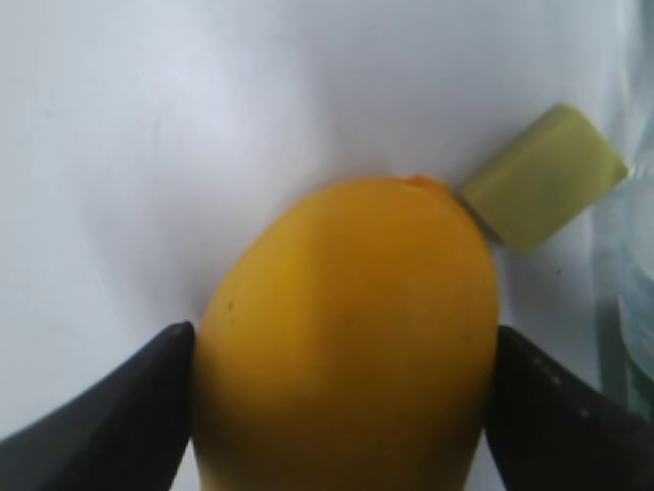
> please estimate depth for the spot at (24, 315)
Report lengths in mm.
It's roughly 136 mm from the lens.
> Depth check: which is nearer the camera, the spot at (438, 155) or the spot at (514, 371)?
Closer: the spot at (514, 371)
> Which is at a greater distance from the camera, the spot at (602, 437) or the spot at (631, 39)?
The more distant is the spot at (631, 39).
